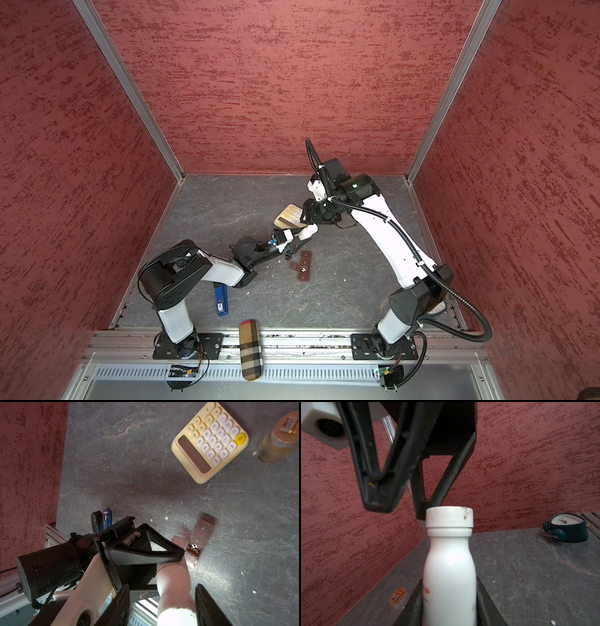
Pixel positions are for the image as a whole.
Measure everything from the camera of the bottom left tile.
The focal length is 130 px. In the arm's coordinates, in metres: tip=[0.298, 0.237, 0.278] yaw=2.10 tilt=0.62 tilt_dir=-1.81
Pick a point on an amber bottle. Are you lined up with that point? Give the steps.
Amber bottle: at (283, 437)
Going straight down, the gripper lands at: (174, 575)
Error right in the image ≈ 0.110 m
Error up in the image ≈ 0.151 m
Image right, in the arm's axes = (cos(yaw), sin(yaw)) = (cos(2.10), sin(2.10)) = (-0.505, 0.863)
Image up, in the arm's axes = (-sin(yaw), cos(yaw)) = (-0.863, -0.505)
Move = error right × image right + error up × image up = 0.110 × (-0.505, 0.863) + 0.151 × (-0.863, -0.505) = (-0.186, 0.019) m
Goal = tip + move = (0.298, 0.237) + (-0.186, 0.019) = (0.112, 0.256) m
Distance to move = √((-0.186)² + 0.019²) = 0.187 m
Lined up (within 0.02 m)? 0.187 ≥ 0.02, so no
